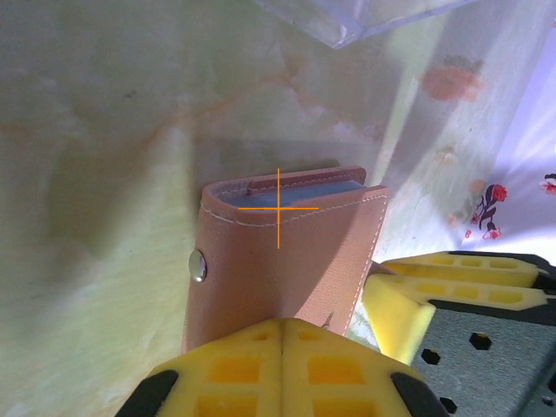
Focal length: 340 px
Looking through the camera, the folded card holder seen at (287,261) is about 8 cm away.
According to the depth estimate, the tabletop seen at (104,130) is 5 cm from the camera.
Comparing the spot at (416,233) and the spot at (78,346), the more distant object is the spot at (416,233).
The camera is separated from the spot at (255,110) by 8 cm.
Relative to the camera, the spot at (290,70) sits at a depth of 8 cm.
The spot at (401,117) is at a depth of 16 cm.
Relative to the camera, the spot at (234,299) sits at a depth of 8 cm.
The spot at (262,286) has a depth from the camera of 8 cm.
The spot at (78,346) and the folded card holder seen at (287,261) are 5 cm apart.
